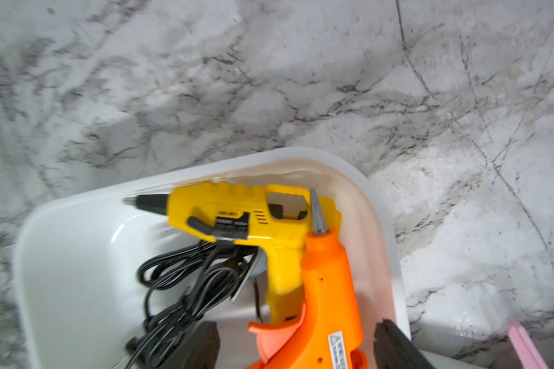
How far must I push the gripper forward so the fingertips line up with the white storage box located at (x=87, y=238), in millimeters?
105

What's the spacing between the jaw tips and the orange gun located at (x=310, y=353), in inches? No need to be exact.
2

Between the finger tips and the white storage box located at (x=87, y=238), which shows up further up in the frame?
the white storage box located at (x=87, y=238)

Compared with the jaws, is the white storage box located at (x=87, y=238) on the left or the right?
left

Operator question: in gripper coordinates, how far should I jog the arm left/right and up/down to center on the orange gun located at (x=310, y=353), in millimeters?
right: 7; down: 44

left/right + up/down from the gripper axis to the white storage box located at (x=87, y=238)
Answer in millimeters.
left: 181; down: 29

